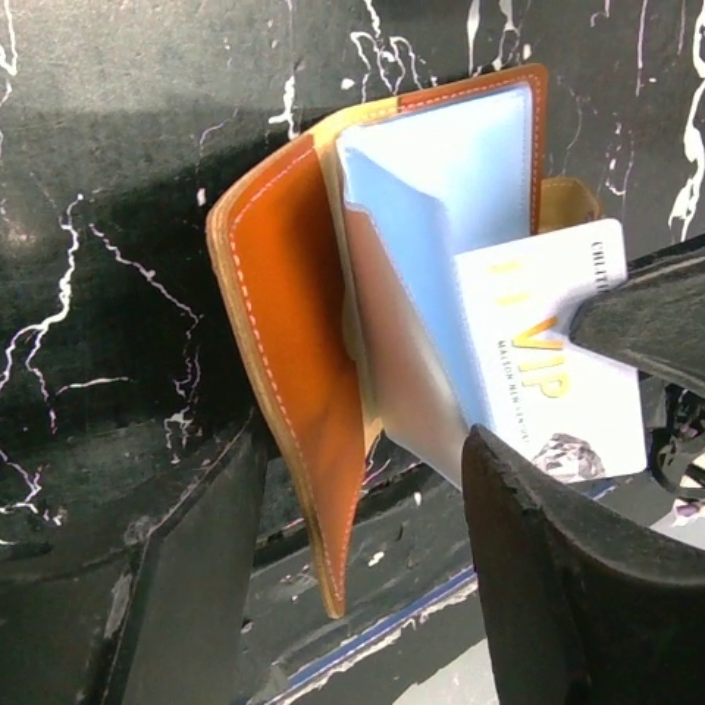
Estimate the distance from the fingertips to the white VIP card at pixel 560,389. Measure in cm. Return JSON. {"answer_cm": 5.7}
